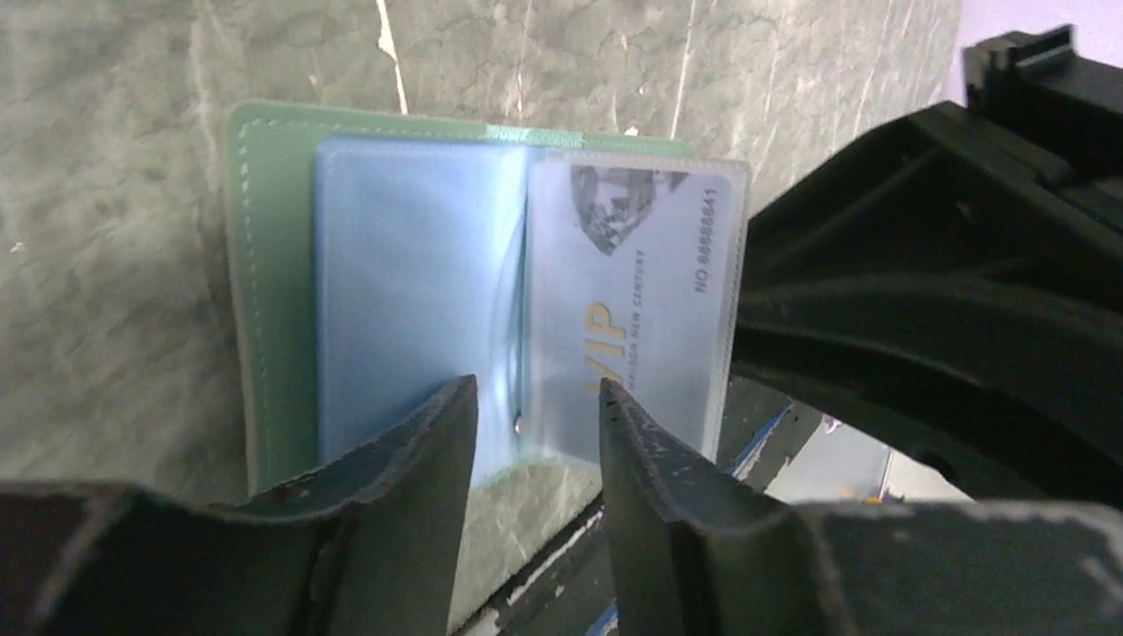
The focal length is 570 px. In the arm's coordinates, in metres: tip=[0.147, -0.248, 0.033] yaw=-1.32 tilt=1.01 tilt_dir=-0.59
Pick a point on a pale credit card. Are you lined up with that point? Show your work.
Pale credit card: at (636, 305)
Spot straight below the gripper: (499, 375)
Error right in the picture ≈ 0.011 m
Error up in the picture ≈ 0.025 m
Picture right, in the arm's axes = (cos(yaw), sin(yaw)) = (cos(-1.32), sin(-1.32)) = (0.248, -0.969)
Picture up, in the arm's axes = (-sin(yaw), cos(yaw)) = (0.969, 0.248)
Move = error right × picture right + error up × picture up = 0.011 × (0.248, -0.969) + 0.025 × (0.969, 0.248) = (0.027, -0.004) m
Target = tip + move = (0.147, -0.248) + (0.027, -0.004) = (0.174, -0.252) m
Distance to move = √(0.027² + (-0.004)²) = 0.027 m
Lined up (within 0.02 m)? 0.027 ≥ 0.02, so no
